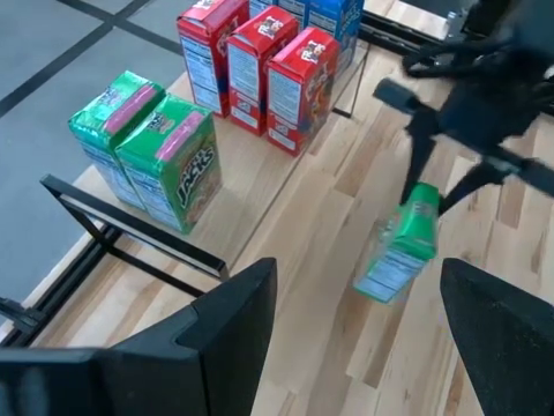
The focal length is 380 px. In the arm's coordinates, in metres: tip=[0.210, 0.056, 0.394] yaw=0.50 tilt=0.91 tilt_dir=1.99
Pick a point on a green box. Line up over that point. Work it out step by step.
Green box: at (167, 151)
Going straight down, the gripper lands at: (304, 402)
Offset right in the picture ~ -0.123 m
Offset up in the picture ~ 0.149 m
Picture right, in the arm's axes = (cos(yaw), sin(yaw)) = (cos(0.50), sin(0.50)) = (0.878, 0.479)
Picture up, in the arm's axes = (-sin(yaw), cos(yaw)) = (-0.479, 0.878)
Move = offset right * picture right + offset up * picture up = -0.123 * (0.878, 0.479) + 0.149 * (-0.479, 0.878) = (-0.179, 0.072) m
Goal = tip + move = (0.210, 0.056) + (-0.179, 0.072) = (0.031, 0.128) m
Length of the move = sqrt((-0.179)**2 + 0.072**2) = 0.193 m
Lined up already (within 0.02 m)? 0.193 >= 0.02, so no
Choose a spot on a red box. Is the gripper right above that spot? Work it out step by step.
Red box: at (267, 32)
Going straight down, the gripper lands at: (304, 402)
Offset right in the picture ~ -0.061 m
Offset up in the picture ~ 0.298 m
Picture right, in the arm's axes = (cos(yaw), sin(yaw)) = (cos(0.50), sin(0.50)) = (0.878, 0.479)
Picture up, in the arm's axes = (-sin(yaw), cos(yaw)) = (-0.479, 0.878)
Move = offset right * picture right + offset up * picture up = -0.061 * (0.878, 0.479) + 0.298 * (-0.479, 0.878) = (-0.196, 0.232) m
Goal = tip + move = (0.210, 0.056) + (-0.196, 0.232) = (0.014, 0.288) m
Length of the move = sqrt((-0.196)**2 + 0.232**2) = 0.304 m
Lined up (within 0.02 m)? 0.304 >= 0.02, so no
